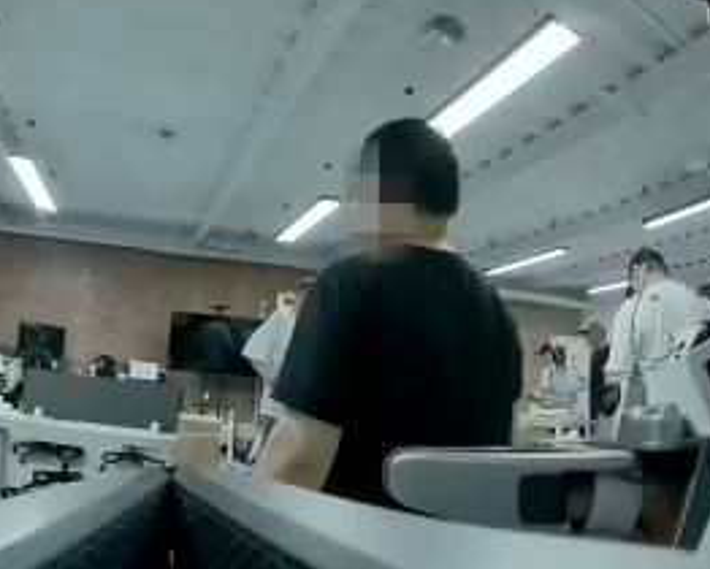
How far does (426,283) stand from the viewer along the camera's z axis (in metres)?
0.673

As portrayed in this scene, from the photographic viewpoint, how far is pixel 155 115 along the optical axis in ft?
8.060

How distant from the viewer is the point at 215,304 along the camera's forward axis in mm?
4225

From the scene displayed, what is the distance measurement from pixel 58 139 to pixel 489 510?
11.720 ft

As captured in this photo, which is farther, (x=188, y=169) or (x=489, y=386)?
(x=188, y=169)

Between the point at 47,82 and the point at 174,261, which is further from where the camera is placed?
the point at 174,261

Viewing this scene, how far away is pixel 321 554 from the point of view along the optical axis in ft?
0.222

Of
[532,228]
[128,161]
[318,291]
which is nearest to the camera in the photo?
[318,291]

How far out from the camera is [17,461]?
2.465m

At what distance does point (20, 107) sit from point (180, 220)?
206.4cm

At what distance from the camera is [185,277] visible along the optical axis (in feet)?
13.470

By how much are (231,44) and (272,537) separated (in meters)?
2.388

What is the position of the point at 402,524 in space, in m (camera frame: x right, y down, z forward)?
(0.012, 0.045, 0.078)

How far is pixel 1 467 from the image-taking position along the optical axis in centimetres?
167.0

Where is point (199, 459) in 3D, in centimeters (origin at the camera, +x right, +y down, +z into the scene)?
(-64.4, 81.2, 169.0)

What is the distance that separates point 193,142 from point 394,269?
9.001ft

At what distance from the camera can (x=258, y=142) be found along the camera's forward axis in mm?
2687

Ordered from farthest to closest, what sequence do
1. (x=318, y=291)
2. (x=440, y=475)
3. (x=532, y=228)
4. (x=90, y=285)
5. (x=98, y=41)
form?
(x=532, y=228) > (x=90, y=285) > (x=98, y=41) > (x=318, y=291) > (x=440, y=475)

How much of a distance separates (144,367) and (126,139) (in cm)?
234.8

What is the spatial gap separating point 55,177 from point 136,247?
1.152 metres

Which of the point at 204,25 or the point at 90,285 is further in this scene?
the point at 90,285

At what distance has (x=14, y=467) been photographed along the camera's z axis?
2.364m

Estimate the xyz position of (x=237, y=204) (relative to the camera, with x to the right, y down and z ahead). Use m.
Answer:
(-1.127, -0.806, 3.935)
